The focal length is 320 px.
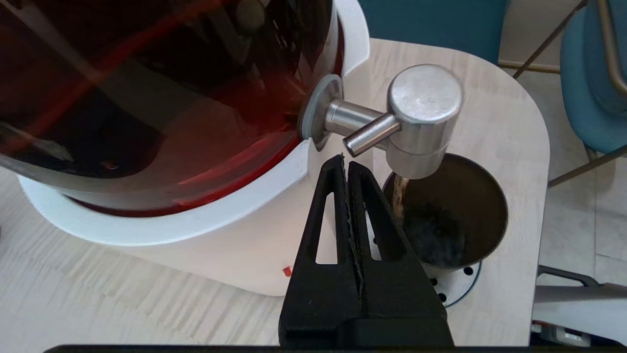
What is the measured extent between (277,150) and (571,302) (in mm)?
938

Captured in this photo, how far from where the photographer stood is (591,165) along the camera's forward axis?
80.5cm

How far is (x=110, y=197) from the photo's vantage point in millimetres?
138

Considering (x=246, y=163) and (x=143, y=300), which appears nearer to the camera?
(x=246, y=163)

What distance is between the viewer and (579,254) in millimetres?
1029

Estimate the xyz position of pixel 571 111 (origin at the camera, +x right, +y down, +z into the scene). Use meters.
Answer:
(0.680, -0.180, 0.844)

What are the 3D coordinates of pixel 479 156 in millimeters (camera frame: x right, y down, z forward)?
(207, -29, 401)

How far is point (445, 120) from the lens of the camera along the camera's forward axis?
0.112 m

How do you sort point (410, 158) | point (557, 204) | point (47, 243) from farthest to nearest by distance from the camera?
point (557, 204)
point (47, 243)
point (410, 158)

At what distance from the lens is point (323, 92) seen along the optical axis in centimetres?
15.2

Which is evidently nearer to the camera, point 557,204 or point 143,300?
point 143,300

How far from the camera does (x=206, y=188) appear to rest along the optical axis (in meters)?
0.146

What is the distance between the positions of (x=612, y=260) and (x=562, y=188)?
26.1 centimetres

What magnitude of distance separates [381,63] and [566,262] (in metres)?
0.986

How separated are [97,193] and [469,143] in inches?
15.92

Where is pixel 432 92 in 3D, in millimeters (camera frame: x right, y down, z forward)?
(42, -31, 115)

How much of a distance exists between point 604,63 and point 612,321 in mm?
578

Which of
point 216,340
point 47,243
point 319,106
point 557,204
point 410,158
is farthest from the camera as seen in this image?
point 557,204

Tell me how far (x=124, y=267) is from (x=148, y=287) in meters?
0.050

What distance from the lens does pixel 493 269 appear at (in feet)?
1.111

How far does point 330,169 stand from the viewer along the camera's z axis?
130 mm

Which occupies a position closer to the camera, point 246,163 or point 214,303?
point 246,163

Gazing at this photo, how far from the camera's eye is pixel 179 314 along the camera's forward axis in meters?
0.379
